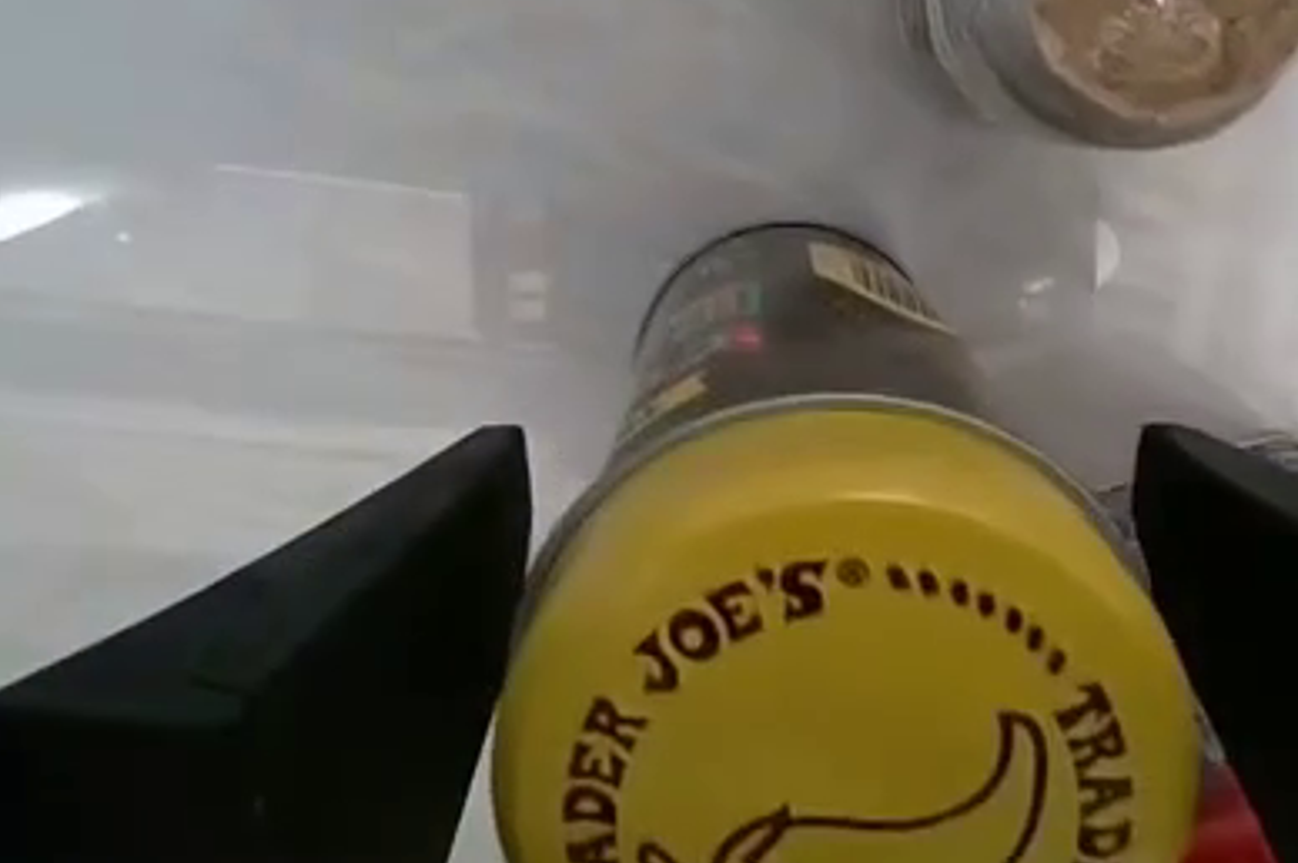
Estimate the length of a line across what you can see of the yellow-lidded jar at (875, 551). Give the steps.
True size ≈ 4.1 cm
Endpoints: (543, 551), (1125, 551)
Apparent size = 1125 − 543 = 582 px
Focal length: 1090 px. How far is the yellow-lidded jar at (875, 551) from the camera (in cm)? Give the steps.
Distance from the camera = focal length × true size ÷ apparent size = 1090 × 4.1 ÷ 582 = 7.7 cm
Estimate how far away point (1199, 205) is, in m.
0.178
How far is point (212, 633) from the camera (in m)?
0.063
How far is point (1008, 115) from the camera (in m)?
0.138
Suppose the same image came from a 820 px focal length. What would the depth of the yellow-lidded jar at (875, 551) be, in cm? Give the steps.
Distance from the camera = focal length × true size ÷ apparent size = 820 × 4.1 ÷ 582 = 5.8 cm
